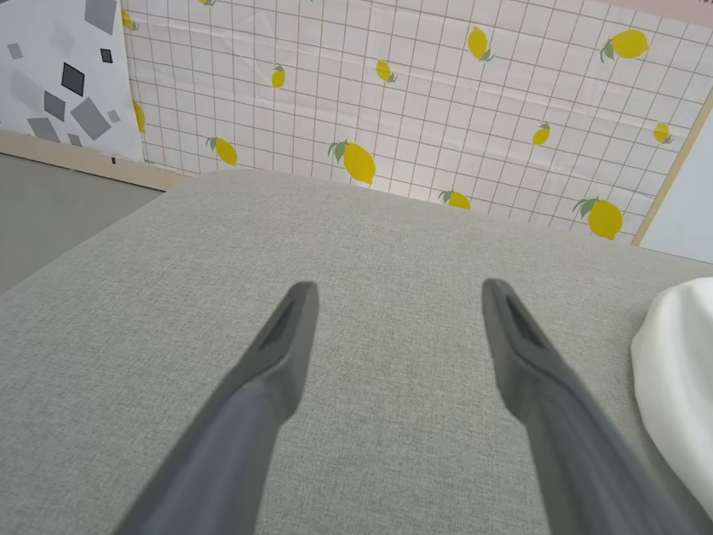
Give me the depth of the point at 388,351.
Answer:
Approx. 254 mm
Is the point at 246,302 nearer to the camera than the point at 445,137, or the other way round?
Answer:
The point at 246,302
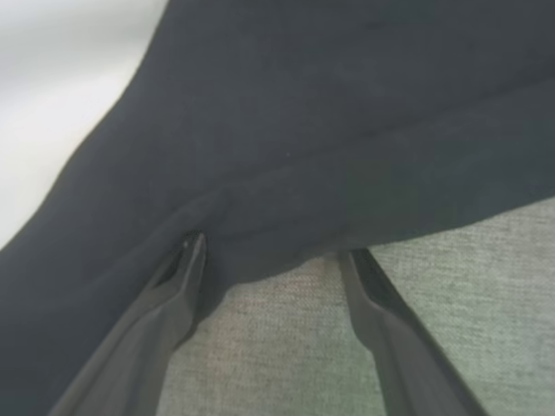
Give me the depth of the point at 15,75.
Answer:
Approx. 101 mm
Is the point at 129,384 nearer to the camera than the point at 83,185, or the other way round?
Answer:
The point at 129,384
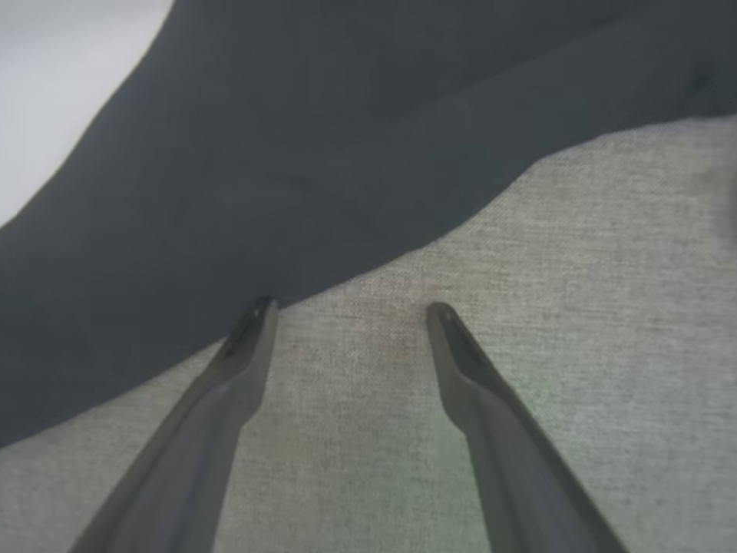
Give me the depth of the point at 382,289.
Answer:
Approx. 105 mm
